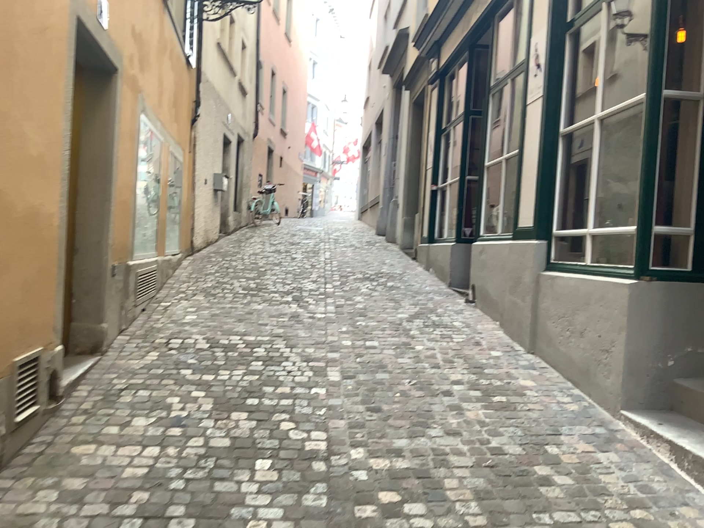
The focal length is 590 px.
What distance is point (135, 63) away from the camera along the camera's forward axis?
4.60 meters

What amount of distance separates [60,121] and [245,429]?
177 centimetres

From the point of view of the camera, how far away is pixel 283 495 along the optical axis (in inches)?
92.9

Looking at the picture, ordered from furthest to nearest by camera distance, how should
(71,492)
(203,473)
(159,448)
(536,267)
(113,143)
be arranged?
(536,267)
(113,143)
(159,448)
(203,473)
(71,492)

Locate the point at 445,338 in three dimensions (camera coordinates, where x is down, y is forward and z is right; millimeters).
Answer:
(597, 4734, 799)

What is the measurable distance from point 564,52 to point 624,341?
225 cm

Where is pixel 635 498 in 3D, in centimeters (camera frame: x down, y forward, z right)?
(96, 241, 119)

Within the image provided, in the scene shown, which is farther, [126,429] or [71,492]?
[126,429]

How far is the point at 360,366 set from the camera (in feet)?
13.2

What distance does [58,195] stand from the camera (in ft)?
9.24

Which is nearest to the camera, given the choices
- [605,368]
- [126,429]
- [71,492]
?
[71,492]

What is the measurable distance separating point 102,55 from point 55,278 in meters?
1.67

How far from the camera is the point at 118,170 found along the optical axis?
413cm

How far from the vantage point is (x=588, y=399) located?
348 centimetres

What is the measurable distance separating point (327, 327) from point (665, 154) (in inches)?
111

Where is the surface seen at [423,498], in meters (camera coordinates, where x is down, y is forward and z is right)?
(0.95, 2.38, 0.31)

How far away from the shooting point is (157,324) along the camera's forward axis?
16.3 feet

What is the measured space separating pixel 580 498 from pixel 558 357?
5.53 ft

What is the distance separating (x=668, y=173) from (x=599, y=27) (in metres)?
1.37

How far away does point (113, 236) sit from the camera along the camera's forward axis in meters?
4.11

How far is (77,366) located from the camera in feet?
12.5

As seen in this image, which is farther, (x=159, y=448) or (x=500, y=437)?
(x=500, y=437)

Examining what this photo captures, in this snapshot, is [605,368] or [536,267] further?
[536,267]
